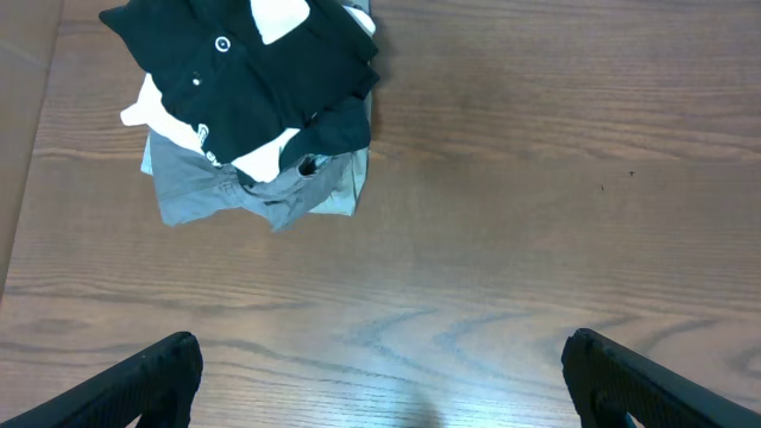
Question: Find the distance between the grey garment at (199, 189) and the camera.
Answer: ~434 mm

Question: Left or right: which way must the jaws travel to line up with the grey garment at (199, 189)?
Answer: Left

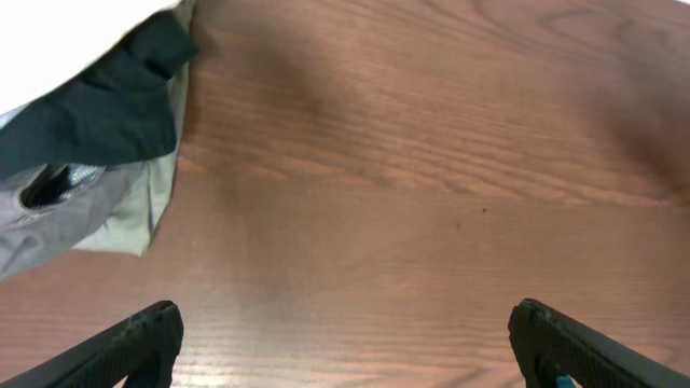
Question: Find the distance between the grey garment at (35, 241) and the camera.
Answer: ~211 mm

Question: Left or right: which way must the jaws travel to line up with the grey garment at (35, 241)?
Answer: Left

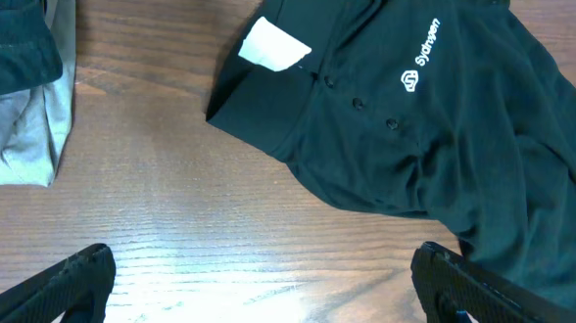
Question: Find the distance between the grey garment at (25, 166) and the camera.
Answer: ~232 mm

Question: Left or right: which way must the jaws travel to line up with the grey garment at (25, 166)?
Answer: Left

